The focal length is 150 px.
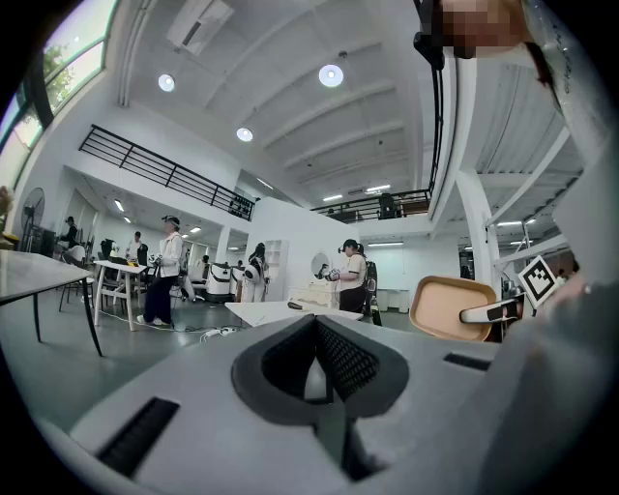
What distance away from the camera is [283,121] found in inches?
166.76

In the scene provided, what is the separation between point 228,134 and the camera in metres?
4.147

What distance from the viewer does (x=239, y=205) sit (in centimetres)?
510.0

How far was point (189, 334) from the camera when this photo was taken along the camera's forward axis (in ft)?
4.532

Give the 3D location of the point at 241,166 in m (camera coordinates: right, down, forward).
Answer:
(-2.642, -2.912, 4.777)

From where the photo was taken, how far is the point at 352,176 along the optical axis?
21.031ft

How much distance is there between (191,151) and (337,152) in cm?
519.5

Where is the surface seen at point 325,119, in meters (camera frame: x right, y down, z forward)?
(0.462, -4.299, 4.093)

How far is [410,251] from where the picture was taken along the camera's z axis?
4288 millimetres

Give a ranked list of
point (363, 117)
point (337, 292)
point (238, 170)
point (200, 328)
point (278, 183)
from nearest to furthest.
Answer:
1. point (200, 328)
2. point (337, 292)
3. point (363, 117)
4. point (238, 170)
5. point (278, 183)

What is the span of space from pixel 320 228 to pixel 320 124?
4.018 meters

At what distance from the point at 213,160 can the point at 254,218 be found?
245.6 centimetres

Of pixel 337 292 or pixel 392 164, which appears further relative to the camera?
pixel 392 164

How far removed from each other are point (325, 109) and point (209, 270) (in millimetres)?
5893

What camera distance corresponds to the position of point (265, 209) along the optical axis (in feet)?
15.352

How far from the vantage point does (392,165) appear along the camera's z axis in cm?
533.4

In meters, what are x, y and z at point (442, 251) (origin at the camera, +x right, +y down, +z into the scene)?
(4.115, 0.237, 3.699)

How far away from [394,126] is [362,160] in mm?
1915

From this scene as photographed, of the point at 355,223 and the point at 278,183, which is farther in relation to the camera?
the point at 278,183

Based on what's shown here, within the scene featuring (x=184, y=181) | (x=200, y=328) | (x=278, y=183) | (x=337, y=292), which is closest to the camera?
(x=200, y=328)

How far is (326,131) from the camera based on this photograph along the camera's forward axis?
4527mm

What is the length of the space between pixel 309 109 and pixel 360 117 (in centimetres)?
168.0

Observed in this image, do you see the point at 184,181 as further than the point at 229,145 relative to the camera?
No
